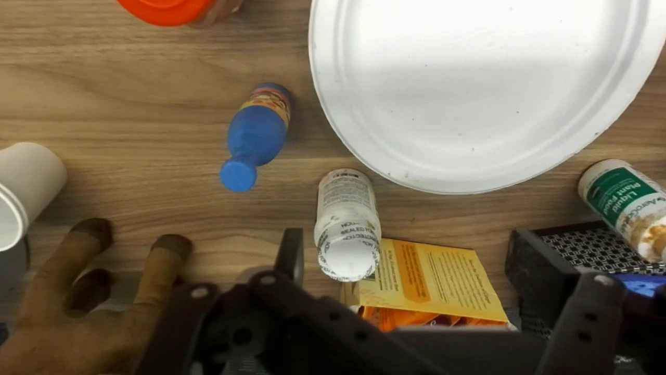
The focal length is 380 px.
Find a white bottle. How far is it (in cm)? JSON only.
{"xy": [346, 228], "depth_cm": 23.6}
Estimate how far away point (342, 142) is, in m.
0.292
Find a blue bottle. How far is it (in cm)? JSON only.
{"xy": [257, 133], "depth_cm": 20.2}
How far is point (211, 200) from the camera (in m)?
0.317
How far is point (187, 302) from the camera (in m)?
0.103
